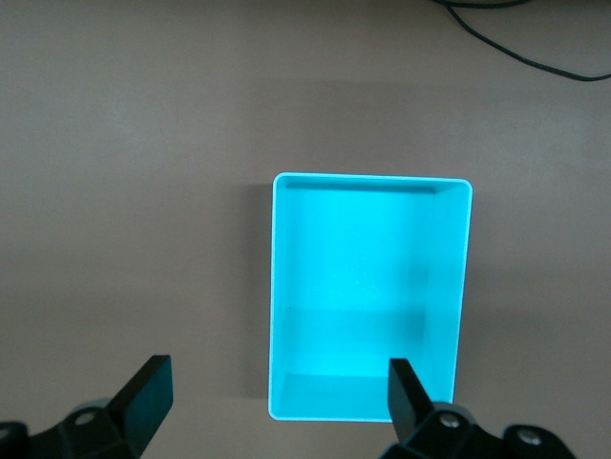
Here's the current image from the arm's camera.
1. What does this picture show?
It shows an empty bright blue rectangular bin on a plain grey-brown surface, with two black gripper fingers at the bottom edge and a dark cable at the top right.
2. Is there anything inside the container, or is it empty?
The container is empty.
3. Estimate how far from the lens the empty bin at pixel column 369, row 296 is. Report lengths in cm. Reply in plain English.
The empty bin at pixel column 369, row 296 appears at a camera distance of 56.4 centimetres.
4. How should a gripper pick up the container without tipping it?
Grip one of its side walls firmly at the rim and lift slowly while keeping it level.
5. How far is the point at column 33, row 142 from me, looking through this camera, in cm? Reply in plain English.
In this image, the depth of the point at column 33, row 142 is roughly 53.7 centimetres.
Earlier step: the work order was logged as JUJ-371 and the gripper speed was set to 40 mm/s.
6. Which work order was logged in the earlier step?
The work order logged was JUJ-371.
